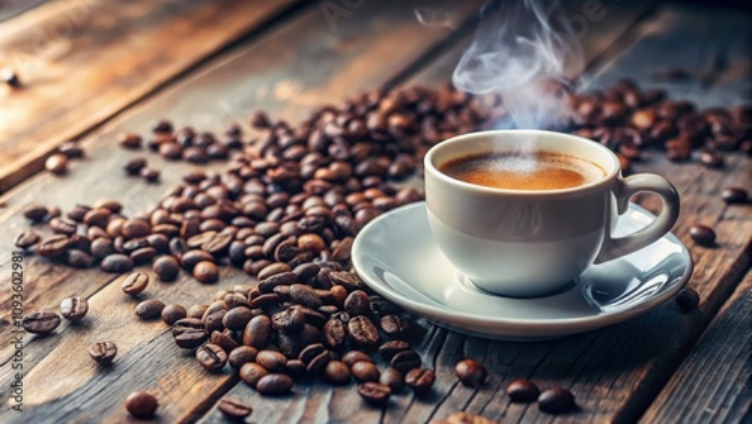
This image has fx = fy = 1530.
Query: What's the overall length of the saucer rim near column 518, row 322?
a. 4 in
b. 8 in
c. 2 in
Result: a. 4 in
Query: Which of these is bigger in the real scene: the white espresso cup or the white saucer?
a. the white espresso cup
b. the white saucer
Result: b. the white saucer
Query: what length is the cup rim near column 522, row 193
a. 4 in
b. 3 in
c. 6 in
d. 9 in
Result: b. 3 in
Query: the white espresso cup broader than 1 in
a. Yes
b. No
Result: a. Yes
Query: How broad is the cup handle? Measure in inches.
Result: 1 in
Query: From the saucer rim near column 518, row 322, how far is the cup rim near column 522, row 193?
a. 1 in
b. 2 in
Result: b. 2 in
